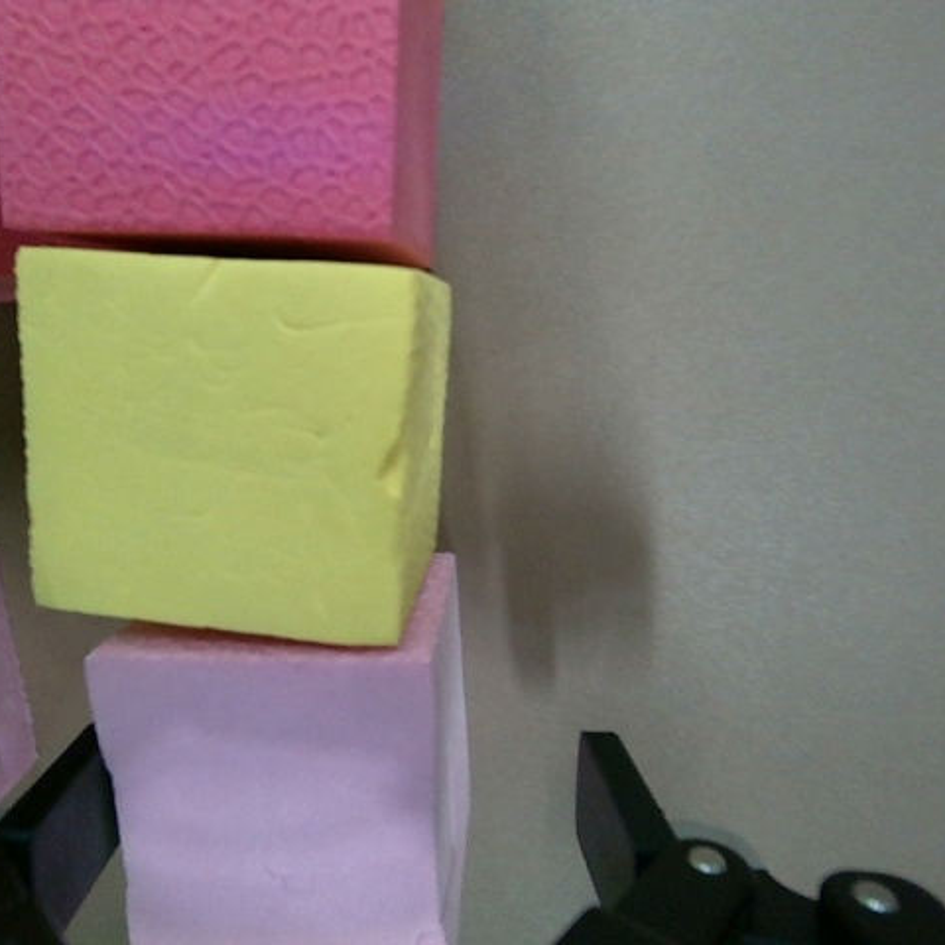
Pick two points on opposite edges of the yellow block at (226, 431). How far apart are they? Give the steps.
True size: about 5.7 cm
Endpoints: (216, 626), (235, 260)
Size in the image = sqrt((235 - 216)^2 + (626 - 260)^2) = 366 px
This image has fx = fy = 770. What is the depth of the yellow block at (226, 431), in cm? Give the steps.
Distance from the camera = focal length * true size / size in the image = 770 * 5.7 / 366 = 12.0 cm
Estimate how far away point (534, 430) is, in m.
0.17
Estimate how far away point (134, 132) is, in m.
0.11
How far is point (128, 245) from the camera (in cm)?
11.6
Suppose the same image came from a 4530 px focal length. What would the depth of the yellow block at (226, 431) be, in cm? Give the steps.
Distance from the camera = focal length * true size / size in the image = 4530 * 5.7 / 366 = 70.5 cm
